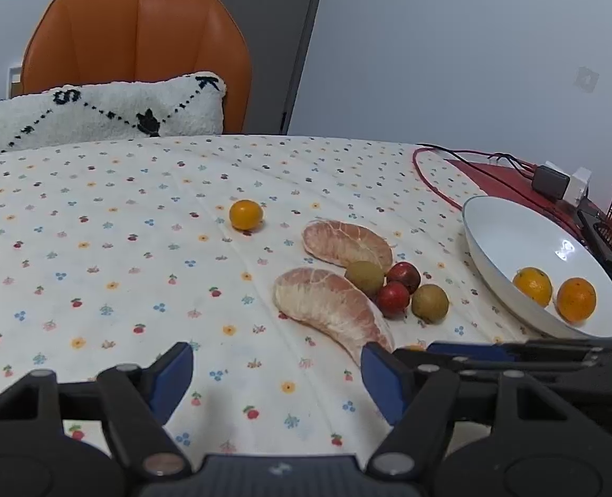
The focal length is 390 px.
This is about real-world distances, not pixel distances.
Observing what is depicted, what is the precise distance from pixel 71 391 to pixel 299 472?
0.214ft

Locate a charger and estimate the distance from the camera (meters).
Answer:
(553,181), 0.585 meters

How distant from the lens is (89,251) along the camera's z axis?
24.4 centimetres

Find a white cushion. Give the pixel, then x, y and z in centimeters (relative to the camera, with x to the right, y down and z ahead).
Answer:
(104, 114), at (-34.6, -23.5, 58.9)

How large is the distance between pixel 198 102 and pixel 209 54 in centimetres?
13.0

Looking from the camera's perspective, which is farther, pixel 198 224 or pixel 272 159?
pixel 272 159

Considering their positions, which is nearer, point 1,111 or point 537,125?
point 1,111

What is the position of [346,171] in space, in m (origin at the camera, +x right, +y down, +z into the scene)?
(0.046, -0.087, 0.441)

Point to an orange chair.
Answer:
[136, 56]

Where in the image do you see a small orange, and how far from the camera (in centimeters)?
(246,213), 29.7 centimeters

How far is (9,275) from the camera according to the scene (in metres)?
0.20

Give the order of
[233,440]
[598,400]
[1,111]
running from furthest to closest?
[1,111] → [233,440] → [598,400]

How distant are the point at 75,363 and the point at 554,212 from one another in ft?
2.11

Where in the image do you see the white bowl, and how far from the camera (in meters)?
(494, 231), 0.387 meters

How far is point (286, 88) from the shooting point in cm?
189.2

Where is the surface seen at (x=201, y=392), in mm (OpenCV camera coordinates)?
(-53, 74, 187)

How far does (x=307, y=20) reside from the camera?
1685mm

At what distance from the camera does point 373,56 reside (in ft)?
4.53

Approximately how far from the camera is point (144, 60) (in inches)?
27.83

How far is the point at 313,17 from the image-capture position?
5.487ft

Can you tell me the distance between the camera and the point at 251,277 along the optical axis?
0.868ft

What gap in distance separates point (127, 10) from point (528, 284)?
0.84 metres
